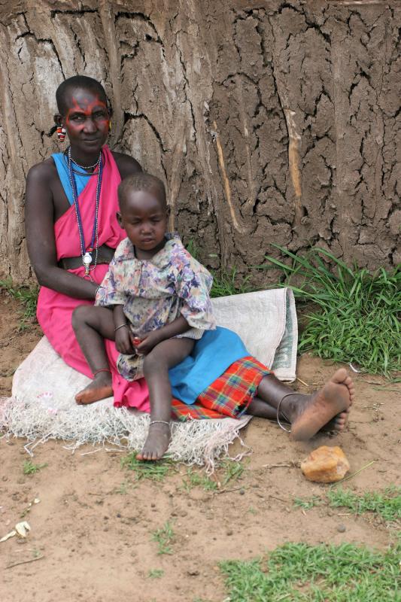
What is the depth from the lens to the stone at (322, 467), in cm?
264.8
